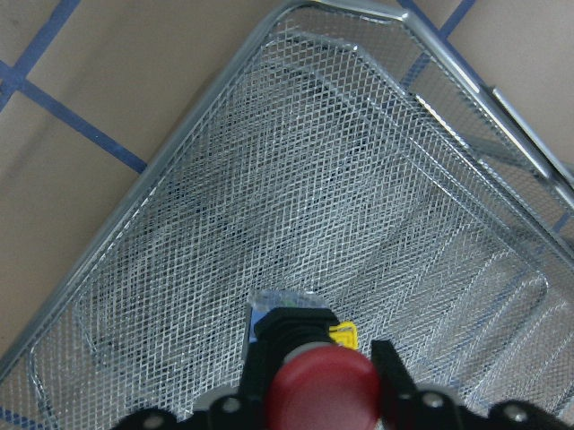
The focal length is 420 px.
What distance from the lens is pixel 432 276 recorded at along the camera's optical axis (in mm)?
354

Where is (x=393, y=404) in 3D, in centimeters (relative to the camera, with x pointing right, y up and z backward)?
(3.2, -5.7, -12.5)

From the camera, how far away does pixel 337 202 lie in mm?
326

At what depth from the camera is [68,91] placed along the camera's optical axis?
299mm

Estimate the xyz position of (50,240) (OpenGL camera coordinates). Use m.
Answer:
(-0.184, -0.019, -0.324)

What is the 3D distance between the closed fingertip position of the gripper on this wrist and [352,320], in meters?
0.193

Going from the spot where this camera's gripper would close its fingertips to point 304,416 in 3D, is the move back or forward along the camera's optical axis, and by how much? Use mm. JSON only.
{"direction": "back", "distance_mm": 27}

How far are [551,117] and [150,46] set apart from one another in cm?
37.7

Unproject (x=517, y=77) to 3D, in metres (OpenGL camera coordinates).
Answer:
(0.216, 0.130, -0.390)

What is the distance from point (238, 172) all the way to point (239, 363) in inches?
6.09

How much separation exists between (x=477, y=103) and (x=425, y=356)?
0.257 m

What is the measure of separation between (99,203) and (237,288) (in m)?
0.126

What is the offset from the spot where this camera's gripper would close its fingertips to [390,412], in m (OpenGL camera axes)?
(0.019, -0.003, 0.032)

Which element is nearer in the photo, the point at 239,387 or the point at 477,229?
the point at 239,387

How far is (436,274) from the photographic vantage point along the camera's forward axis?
1.162ft

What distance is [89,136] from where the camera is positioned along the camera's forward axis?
31.1 centimetres

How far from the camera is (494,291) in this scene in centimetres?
37.0

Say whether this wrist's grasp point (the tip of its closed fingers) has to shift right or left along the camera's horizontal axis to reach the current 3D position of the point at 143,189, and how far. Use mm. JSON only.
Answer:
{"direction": "left", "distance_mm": 75}

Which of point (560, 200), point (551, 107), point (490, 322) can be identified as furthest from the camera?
point (551, 107)

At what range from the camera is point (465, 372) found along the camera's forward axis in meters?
0.380

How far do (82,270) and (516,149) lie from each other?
0.211 metres

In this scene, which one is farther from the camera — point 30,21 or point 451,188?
point 451,188

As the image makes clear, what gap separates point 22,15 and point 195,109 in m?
0.197

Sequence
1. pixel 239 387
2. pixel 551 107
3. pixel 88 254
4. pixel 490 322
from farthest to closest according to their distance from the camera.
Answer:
pixel 551 107 > pixel 490 322 > pixel 88 254 > pixel 239 387

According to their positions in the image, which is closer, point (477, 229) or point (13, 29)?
point (13, 29)

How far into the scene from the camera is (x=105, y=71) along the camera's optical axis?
30.2 centimetres

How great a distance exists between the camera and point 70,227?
12.78 inches
